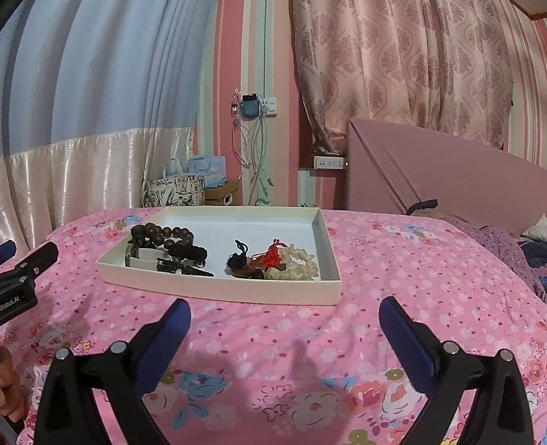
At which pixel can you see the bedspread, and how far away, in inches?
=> 414,285, 9.9 inches
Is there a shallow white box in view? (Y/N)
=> Y.
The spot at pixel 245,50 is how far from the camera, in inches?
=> 37.4
